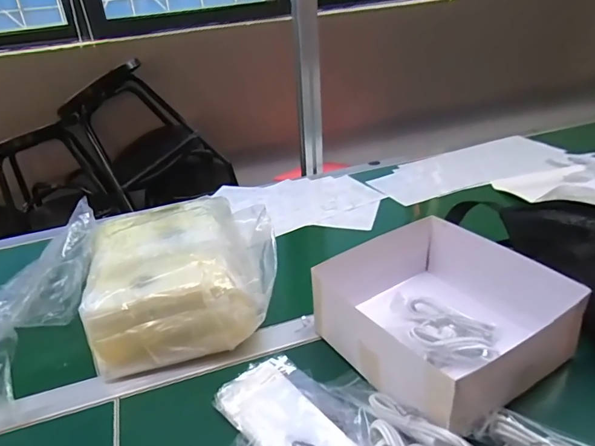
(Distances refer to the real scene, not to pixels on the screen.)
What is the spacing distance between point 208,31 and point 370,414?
163.4 centimetres

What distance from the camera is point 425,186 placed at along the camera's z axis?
0.88 metres

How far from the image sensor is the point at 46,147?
5.377 ft

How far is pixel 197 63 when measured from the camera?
1759mm

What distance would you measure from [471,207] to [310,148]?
0.41m

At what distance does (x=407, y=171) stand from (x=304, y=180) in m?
0.22

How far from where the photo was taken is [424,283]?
2.150 ft

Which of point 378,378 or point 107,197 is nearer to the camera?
point 378,378

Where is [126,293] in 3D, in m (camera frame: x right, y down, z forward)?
(-0.188, 0.077, 0.466)

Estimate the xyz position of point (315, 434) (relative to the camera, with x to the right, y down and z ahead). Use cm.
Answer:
(1.6, 20.1, 41.5)

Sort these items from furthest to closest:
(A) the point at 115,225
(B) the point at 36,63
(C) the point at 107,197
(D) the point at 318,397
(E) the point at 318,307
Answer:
(B) the point at 36,63 → (C) the point at 107,197 → (A) the point at 115,225 → (E) the point at 318,307 → (D) the point at 318,397

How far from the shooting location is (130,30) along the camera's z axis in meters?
1.59

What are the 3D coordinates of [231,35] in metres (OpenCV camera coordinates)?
(-0.259, -0.737, 1.698)

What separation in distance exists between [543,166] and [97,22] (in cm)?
143.2

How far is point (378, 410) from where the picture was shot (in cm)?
42.0

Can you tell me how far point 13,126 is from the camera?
6.937 feet

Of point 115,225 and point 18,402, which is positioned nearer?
point 18,402

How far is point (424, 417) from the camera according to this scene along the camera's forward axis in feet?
1.31

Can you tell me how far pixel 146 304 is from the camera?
1.533ft

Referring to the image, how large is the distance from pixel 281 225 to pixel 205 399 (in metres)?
0.40

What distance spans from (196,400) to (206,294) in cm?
11.3

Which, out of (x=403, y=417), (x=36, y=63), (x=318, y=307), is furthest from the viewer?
(x=36, y=63)

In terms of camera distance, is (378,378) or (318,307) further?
(318,307)
